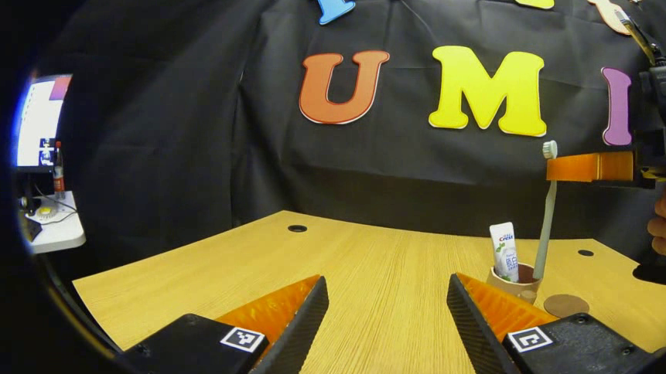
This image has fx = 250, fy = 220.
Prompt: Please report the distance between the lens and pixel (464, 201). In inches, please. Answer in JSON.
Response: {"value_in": 23.9}

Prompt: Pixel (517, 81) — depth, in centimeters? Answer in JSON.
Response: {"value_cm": 49.7}

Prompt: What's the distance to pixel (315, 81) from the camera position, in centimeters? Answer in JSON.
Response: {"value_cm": 72.9}

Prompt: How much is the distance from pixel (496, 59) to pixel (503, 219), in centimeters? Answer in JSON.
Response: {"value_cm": 54.9}

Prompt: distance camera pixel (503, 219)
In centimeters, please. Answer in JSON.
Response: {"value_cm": 57.3}

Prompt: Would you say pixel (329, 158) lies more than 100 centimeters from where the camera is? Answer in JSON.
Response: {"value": false}

